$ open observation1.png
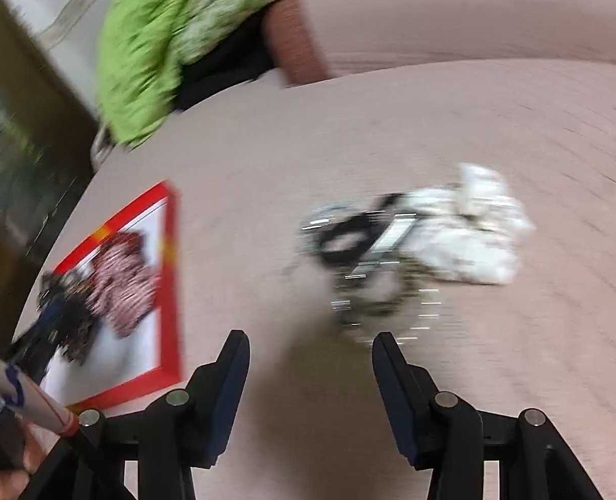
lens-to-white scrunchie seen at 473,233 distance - 0.166 meters.
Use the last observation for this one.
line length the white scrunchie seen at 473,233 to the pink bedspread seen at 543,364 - 0.090 meters.
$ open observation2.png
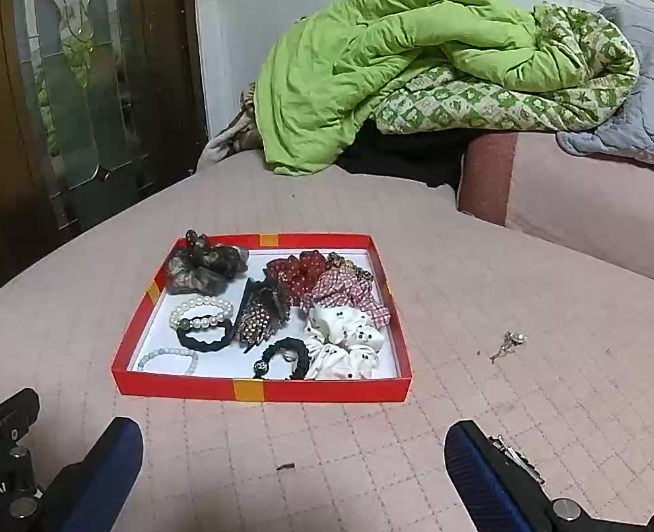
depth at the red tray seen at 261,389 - 0.320 meters.
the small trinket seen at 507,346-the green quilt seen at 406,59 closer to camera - The small trinket.
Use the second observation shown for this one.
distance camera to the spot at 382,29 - 0.720 meters.
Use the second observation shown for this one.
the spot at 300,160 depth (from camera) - 0.783 meters.
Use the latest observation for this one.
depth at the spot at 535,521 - 0.064 meters.
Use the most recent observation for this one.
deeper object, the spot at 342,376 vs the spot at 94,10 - The spot at 94,10.
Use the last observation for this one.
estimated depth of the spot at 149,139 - 1.084 meters.
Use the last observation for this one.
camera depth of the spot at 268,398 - 0.325 meters.
